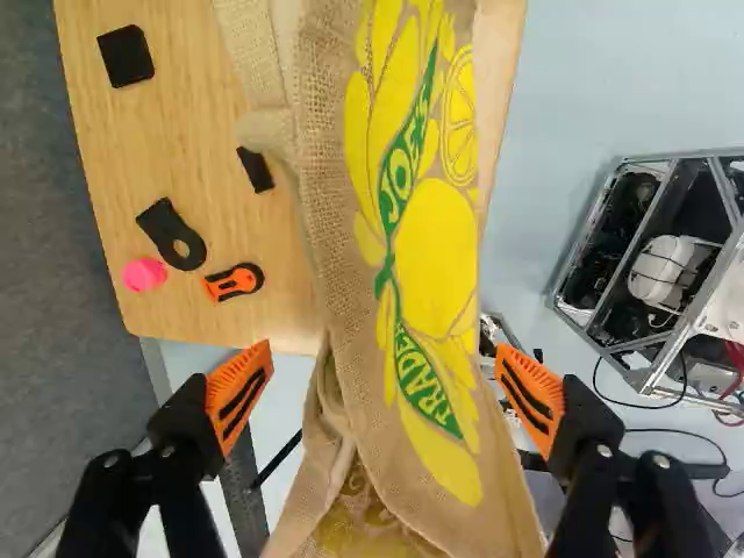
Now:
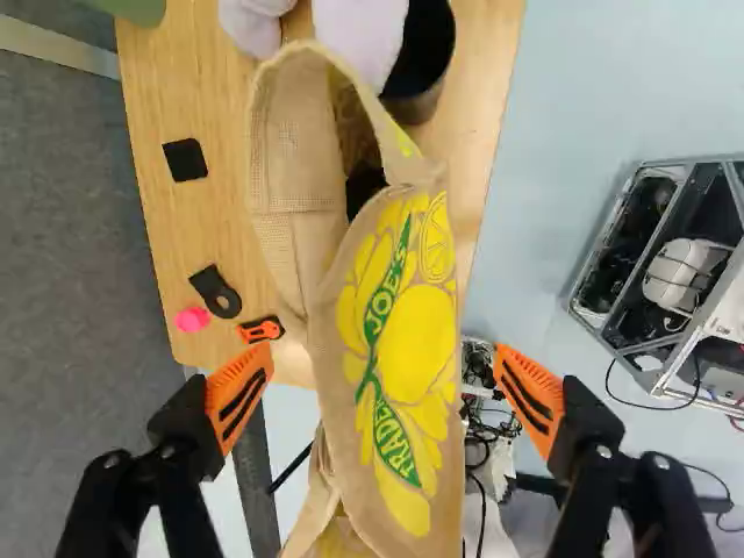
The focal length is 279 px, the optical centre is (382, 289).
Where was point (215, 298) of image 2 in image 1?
[172, 243]
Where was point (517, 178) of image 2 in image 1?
[513, 133]
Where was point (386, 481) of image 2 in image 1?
[417, 429]
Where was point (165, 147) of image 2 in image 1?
[101, 40]
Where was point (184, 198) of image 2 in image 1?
[125, 109]
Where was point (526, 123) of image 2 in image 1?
[521, 72]
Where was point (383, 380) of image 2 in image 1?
[402, 294]
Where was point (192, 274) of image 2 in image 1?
[140, 213]
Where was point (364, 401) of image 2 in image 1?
[385, 305]
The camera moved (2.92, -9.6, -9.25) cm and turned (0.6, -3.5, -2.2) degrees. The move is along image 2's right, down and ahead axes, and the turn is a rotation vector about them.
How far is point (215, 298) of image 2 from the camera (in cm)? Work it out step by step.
Match in image 1: (172, 243)
Lens distortion: small
Without the rotation = (172, 243) rotated by (-0.6, 3.5, 2.2) degrees = (200, 241)
Parallax in y = 241 - 298 = -57 px
Pixels from centre = 241 - 289 = -48 px
Depth = (focal length · move down - pixels from centre · move ahead) / parallax = (279 · (-9.6) - (-48) · (-9.25)) / (-57) = (-2678.4 - 444) / (-57) = -3122.4 / (-57) = 54.8 cm
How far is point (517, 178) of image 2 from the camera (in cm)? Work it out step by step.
Match in image 1: (513, 133)
Lens distortion: small
Without the rotation = (513, 133) rotated by (-0.6, 3.5, 2.2) degrees = (540, 137)
Parallax in y = 137 - 178 = -41 px
Pixels from centre = 137 - 289 = -152 px
Depth = (focal length · move down - pixels from centre · move ahead) / parallax = (279 · (-9.6) - (-152) · (-9.25)) / (-41) = (-2678.4 - 1406) / (-41) = -4084.4 / (-41) = 99.6 cm
